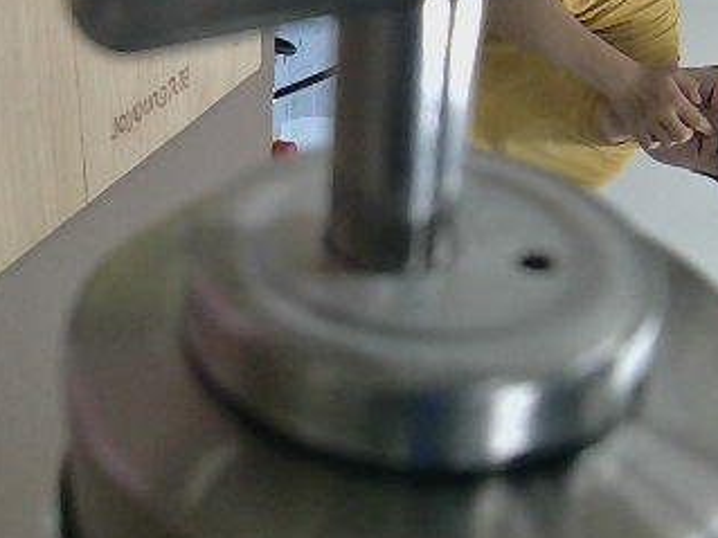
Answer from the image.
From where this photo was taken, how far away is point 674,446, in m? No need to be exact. 0.13 metres
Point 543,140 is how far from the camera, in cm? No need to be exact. 188 centimetres
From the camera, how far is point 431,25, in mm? 122 millimetres
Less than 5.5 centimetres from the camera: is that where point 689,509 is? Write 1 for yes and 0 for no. 0
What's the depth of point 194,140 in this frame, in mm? 517 millimetres
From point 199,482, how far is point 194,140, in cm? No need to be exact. 41 centimetres
